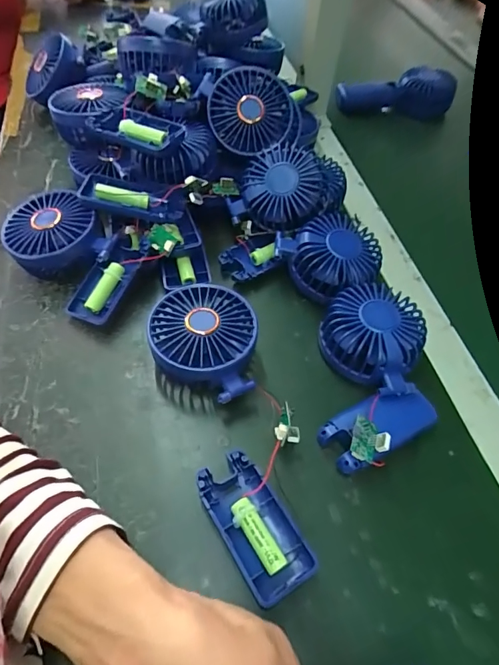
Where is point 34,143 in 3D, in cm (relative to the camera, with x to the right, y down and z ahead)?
(-27.5, -24.2, 54.7)

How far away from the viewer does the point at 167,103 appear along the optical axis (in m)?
0.44

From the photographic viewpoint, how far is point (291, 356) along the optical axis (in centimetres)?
43.6

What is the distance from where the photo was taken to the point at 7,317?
38.6cm

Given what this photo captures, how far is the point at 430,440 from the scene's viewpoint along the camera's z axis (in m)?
0.34

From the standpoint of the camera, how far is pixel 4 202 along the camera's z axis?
485 mm

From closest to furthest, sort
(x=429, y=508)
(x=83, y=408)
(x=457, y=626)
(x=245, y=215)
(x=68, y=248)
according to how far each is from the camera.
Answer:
(x=457, y=626), (x=429, y=508), (x=83, y=408), (x=68, y=248), (x=245, y=215)

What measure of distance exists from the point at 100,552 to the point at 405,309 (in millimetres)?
287

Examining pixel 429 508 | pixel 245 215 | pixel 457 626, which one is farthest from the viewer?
pixel 245 215

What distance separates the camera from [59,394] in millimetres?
349

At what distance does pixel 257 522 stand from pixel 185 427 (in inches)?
3.70

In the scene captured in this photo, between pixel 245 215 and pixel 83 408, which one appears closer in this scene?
pixel 83 408

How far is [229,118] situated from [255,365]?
256 mm

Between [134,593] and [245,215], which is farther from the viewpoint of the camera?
[245,215]

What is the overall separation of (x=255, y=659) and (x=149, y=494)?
0.14 m

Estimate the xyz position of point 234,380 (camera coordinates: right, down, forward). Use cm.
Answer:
(-1.2, 3.8, 33.1)

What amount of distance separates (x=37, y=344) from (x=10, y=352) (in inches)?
0.87

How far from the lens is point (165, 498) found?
0.30 m

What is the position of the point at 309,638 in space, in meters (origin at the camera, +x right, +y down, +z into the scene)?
(0.037, 0.188, 0.262)

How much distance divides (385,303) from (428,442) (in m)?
0.12

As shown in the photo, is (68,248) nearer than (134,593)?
No

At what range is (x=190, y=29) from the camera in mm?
546

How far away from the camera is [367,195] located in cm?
52.1
